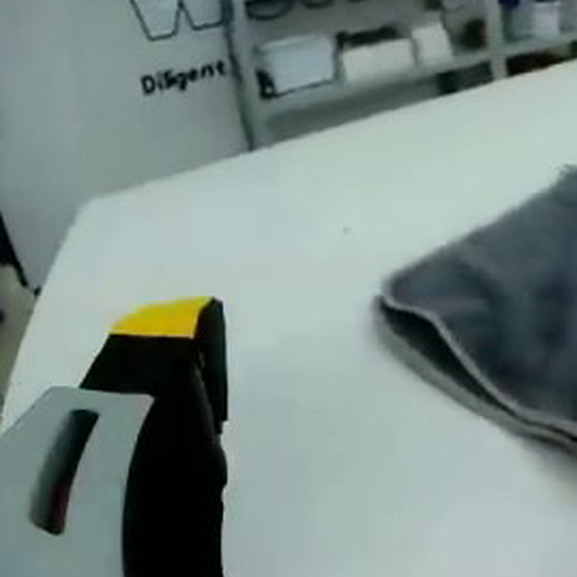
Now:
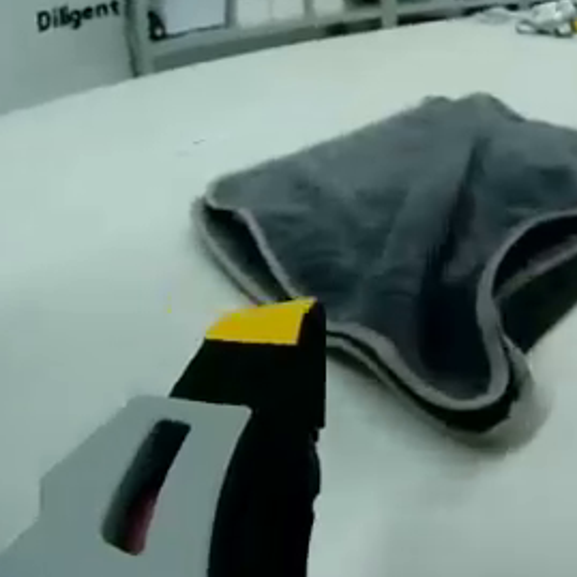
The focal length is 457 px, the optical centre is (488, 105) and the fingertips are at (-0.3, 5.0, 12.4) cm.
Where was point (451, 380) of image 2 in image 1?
out of view
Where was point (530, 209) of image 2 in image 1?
out of view
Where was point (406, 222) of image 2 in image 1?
out of view
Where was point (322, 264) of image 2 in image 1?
[513, 359]
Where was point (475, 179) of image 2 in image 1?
out of view
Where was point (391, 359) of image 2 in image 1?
out of view
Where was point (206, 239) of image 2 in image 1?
[392, 338]
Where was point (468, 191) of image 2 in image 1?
out of view
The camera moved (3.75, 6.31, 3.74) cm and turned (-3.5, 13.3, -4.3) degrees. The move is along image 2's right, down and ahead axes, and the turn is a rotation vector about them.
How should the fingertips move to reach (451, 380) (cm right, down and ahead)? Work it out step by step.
In image 1: out of view, so can't triangulate
Estimated depth ≈ 16.4 cm
Right of the camera ≈ -1.5 cm
Down from the camera ≈ 11.4 cm
From the fingertips = (right, down, depth) − fingertips = (-1.5, 11.4, 16.4) − (-0.3, 5.0, 12.4) = (-1.2, 6.4, 4.0) cm
Between the fingers? no
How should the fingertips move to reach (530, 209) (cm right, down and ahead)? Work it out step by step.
In image 1: out of view, so can't triangulate
Estimated depth ≈ 31.8 cm
Right of the camera = (x − centre x) × depth ÷ focal length = (530 − 488) × 31.8 ÷ 457 = 2.9 cm
Down from the camera = (y − centre y) × depth ÷ focal length = (209 − 105) × 31.8 ÷ 457 = 7.2 cm
From the fingertips = (right, down, depth) − fingertips = (2.9, 7.2, 31.8) − (-0.3, 5.0, 12.4) = (3.2, 2.2, 19.4) cm
Between the fingers? no
